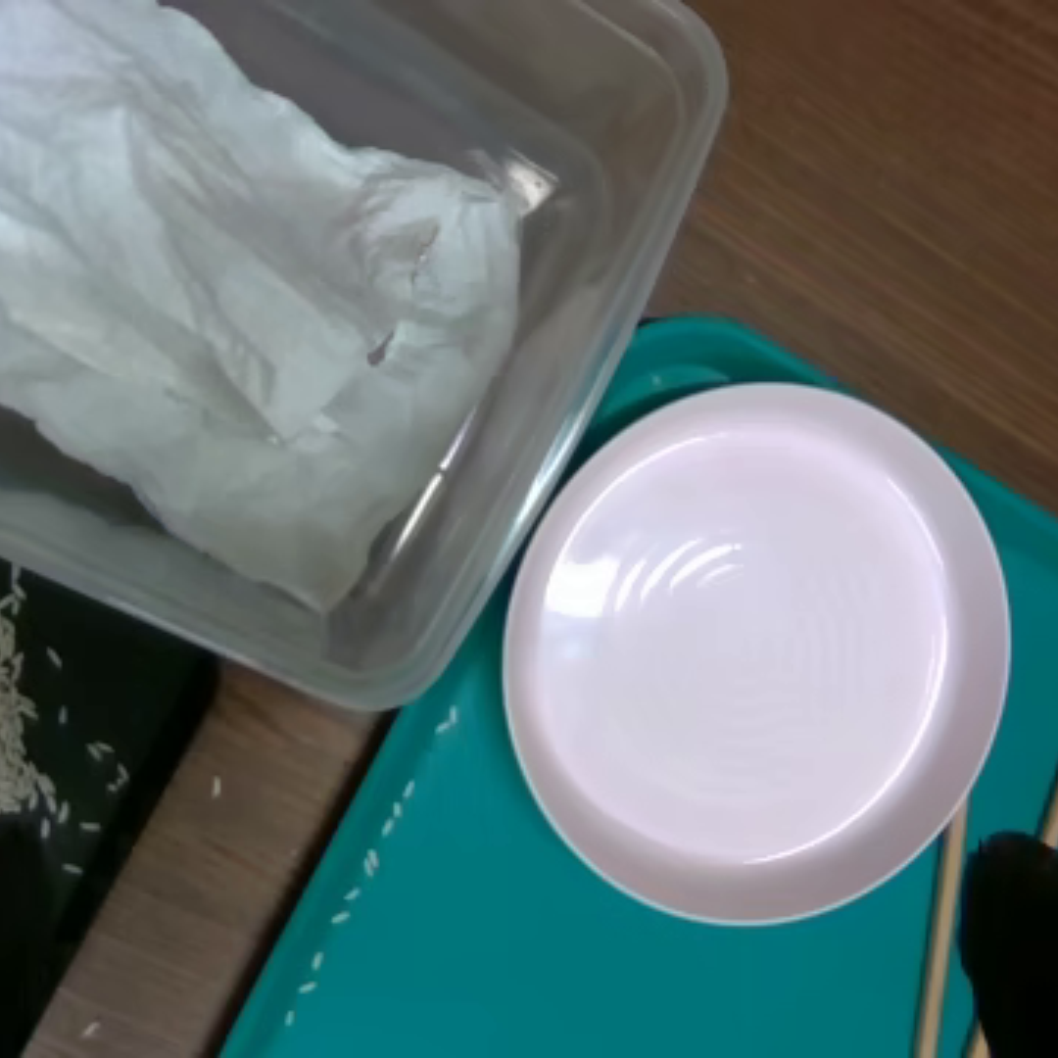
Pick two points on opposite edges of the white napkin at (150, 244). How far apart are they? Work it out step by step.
True size ≈ 12.0 cm
Edge pixels: (45, 432), (243, 78)
Apparent size = √((243 - 45)² + (432 - 78)²) = 406 px
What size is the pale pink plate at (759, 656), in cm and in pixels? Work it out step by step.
True size ≈ 19.2 cm
Edge pixels: (758, 386), (758, 921)
Apparent size = 921 - 386 = 535 px
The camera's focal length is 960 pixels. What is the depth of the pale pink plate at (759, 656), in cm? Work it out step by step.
Distance from the camera = focal length · true size / apparent size = 960 · 19.2 / 535 = 34.5 cm
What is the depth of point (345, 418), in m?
0.29
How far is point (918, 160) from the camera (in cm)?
35.7
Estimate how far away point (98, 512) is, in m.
0.29
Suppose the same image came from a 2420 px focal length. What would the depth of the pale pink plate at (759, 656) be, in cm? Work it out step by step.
Distance from the camera = focal length · true size / apparent size = 2420 · 19.2 / 535 = 86.8 cm
